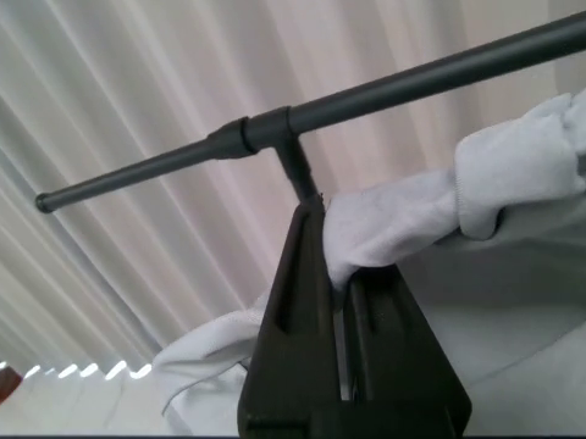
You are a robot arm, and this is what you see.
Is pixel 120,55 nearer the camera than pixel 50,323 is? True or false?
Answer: true
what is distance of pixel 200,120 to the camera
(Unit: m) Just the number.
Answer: 1.103
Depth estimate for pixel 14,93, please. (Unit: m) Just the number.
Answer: 1.198
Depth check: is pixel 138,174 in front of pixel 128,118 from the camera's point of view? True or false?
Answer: true
